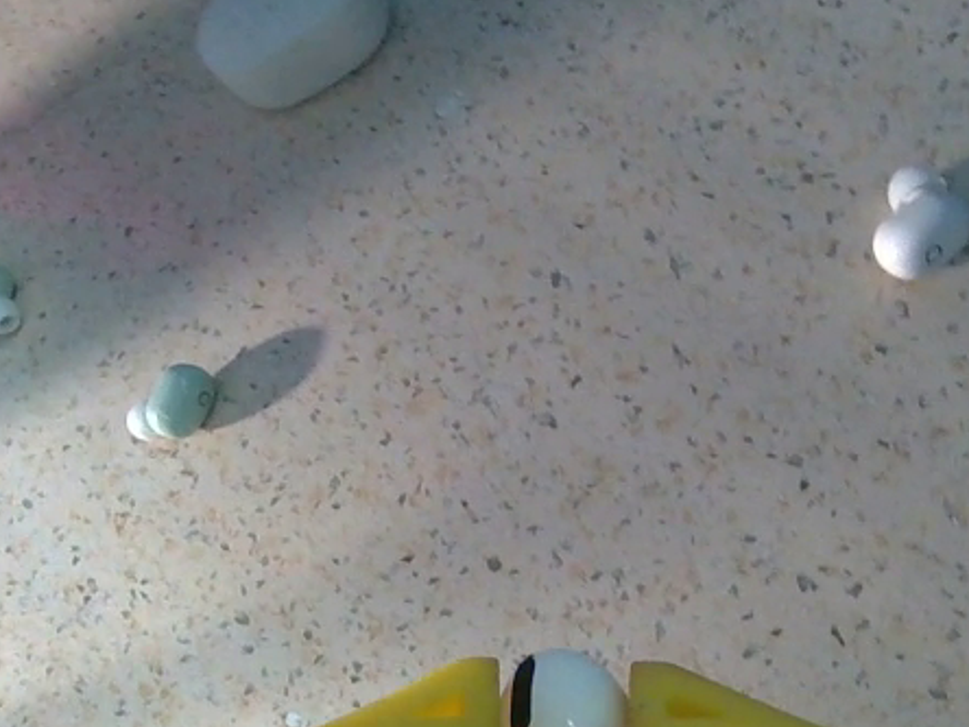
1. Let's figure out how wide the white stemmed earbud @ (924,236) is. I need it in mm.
about 18 mm
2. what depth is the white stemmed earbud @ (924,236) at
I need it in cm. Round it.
about 18 cm
